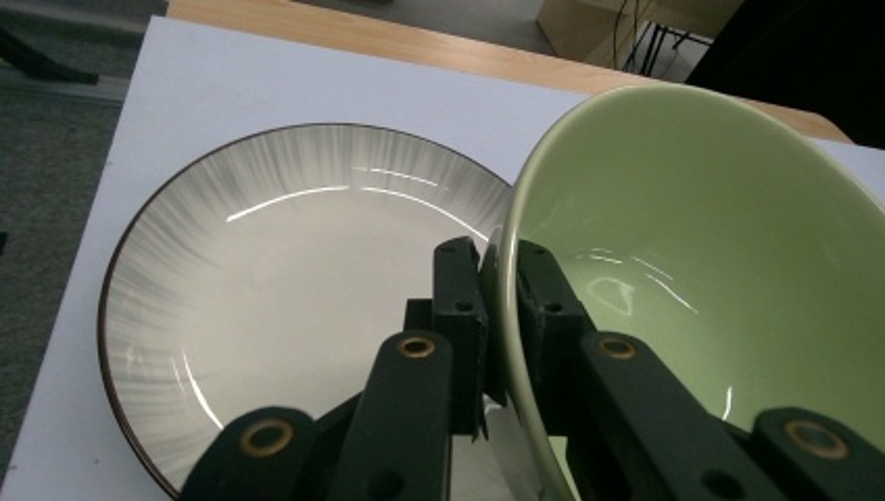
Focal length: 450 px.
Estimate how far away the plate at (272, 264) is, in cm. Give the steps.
Real size ≈ 16.9 cm
Edges: (104, 380), (469, 161)
Size in the image = √((469 - 104)² + (380 - 161)²) = 426 px
Depth = focal length × real size / size in the image = 450 × 16.9 / 426 = 17.9 cm
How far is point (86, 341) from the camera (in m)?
0.152
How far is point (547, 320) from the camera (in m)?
0.070
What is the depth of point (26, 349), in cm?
66.1
